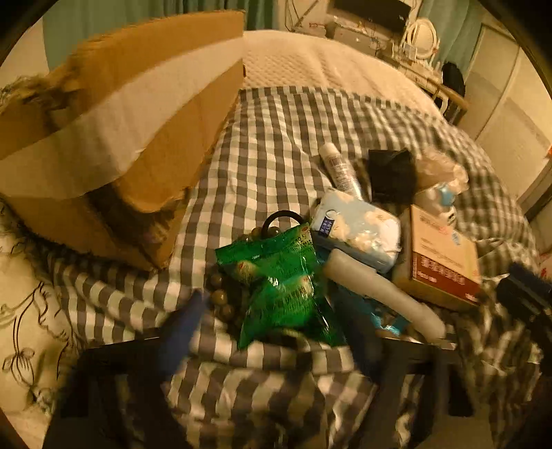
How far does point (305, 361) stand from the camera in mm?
106

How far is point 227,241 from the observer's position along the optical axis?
158 millimetres

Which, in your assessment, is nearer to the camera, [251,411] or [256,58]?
[251,411]

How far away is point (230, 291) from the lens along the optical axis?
0.454ft

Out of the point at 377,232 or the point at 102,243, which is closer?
the point at 102,243

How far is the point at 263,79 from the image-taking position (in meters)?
0.262

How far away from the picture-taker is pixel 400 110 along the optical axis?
233mm

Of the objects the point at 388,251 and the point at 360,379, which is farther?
the point at 388,251

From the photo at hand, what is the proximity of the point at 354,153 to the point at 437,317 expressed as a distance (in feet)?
0.637

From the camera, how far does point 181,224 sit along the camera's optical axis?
0.522 ft

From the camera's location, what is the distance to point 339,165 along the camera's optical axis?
0.199 m

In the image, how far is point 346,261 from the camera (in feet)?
0.460

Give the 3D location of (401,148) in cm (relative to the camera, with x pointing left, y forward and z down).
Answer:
(-16.7, 21.0, -10.9)

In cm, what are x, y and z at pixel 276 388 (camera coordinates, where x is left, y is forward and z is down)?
(-0.4, 8.6, 7.5)

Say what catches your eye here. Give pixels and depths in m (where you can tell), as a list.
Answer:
- blue tissue pack (358, 231): 0.151 m
- patterned quilt (20, 311)
- green snack bag (283, 276): 0.121 m
- white tube (379, 290): 0.133 m

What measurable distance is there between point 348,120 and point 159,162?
0.239 m

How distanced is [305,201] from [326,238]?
4.8 centimetres

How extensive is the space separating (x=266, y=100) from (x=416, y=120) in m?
0.221
